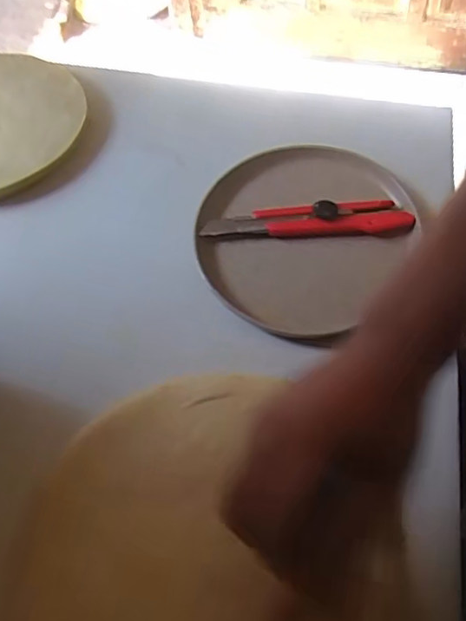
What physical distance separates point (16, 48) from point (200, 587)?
1943 millimetres

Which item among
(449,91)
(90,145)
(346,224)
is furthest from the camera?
(449,91)

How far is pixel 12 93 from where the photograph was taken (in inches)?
23.19

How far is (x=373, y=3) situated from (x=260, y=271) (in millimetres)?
1327

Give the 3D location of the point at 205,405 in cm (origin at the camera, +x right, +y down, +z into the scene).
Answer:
(-1.7, 6.4, 44.3)

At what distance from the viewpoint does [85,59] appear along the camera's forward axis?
197.3 cm

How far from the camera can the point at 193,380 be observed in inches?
17.79

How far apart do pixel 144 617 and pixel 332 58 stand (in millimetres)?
1708

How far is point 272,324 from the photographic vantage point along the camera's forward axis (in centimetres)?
47.0

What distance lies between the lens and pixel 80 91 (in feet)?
1.92

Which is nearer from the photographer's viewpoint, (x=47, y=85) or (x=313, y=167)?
(x=313, y=167)

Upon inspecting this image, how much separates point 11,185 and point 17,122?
0.07 metres

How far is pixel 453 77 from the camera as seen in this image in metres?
1.66

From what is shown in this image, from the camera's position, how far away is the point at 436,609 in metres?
0.36

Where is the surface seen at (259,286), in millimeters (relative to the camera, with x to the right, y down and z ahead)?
(23, -22, 494)

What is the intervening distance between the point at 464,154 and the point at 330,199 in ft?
4.73

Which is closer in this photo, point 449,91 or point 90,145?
point 90,145

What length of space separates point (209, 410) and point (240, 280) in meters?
0.11

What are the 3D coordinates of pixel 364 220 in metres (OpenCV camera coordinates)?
(0.113, -0.078, 0.502)

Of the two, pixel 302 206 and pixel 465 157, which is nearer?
pixel 302 206

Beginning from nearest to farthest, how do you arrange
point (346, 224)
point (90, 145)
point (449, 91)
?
point (346, 224)
point (90, 145)
point (449, 91)

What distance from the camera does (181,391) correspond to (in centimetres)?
44.7

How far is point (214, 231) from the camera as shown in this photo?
1.690 ft
